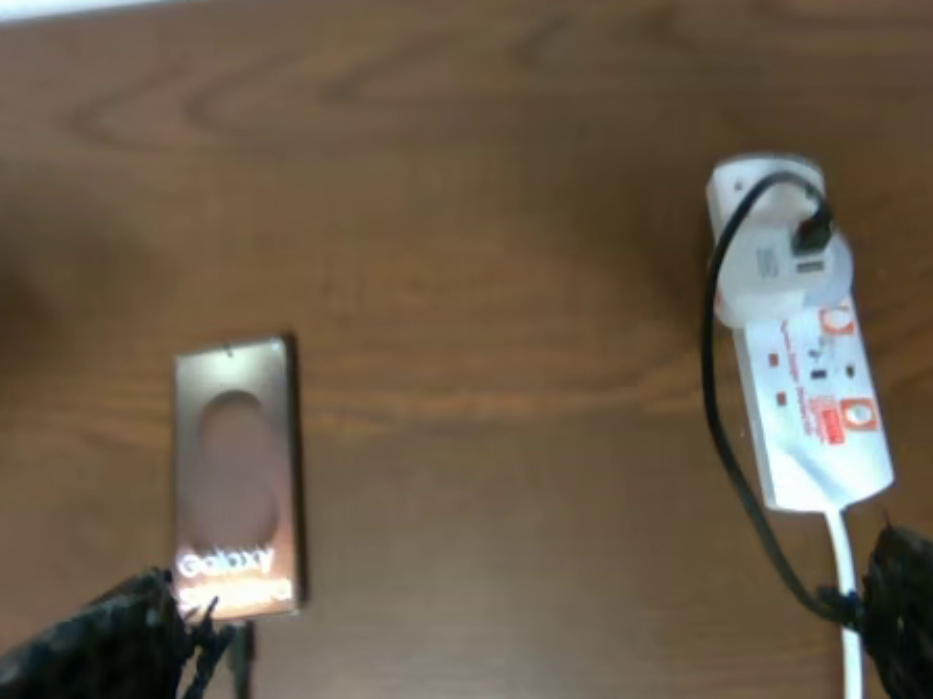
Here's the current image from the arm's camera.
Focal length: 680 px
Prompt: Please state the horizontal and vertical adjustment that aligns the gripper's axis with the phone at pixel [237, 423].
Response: Left by 15.8 centimeters / down by 13.2 centimeters

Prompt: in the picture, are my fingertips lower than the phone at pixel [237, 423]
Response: Yes

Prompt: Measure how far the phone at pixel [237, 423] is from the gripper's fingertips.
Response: Roughly 34.7 centimeters

